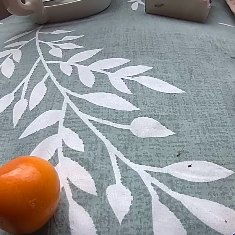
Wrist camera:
Input: The surface at <136, 118> or the surface at <95, 78>, farther from camera? Reply in plain English.
Output: The surface at <95, 78>.
Input: Can you estimate how far the surface at <121, 95> is from the surface at <71, 208>? No need to be exact. Reply in plain English.
Output: approx 10cm
Input: Judging by depth only, is the surface at <71, 208> nearer to the viewer than the surface at <137, 148>? Yes or no?
Output: yes
Input: Range to the surface at <58, 78>? No need to be exact. Reply in plain English.
Output: It's 21cm away.
Input: The surface at <208, 44> or the surface at <121, 95>: which one is nearer the camera? Reply in plain English.
Output: The surface at <121, 95>, by the look of it.
Input: dist the surface at <58, 78> to the surface at <136, 118>? No need to be exact. Reply in plain English.
Output: 9cm or so.
